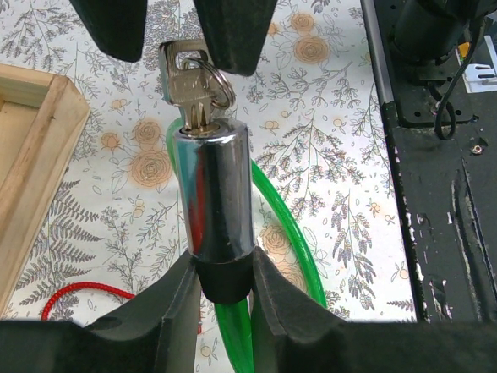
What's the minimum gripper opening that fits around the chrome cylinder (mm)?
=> The width across the chrome cylinder works out to 20 mm.
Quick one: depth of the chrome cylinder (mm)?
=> By my estimate, the chrome cylinder is 97 mm from the camera.
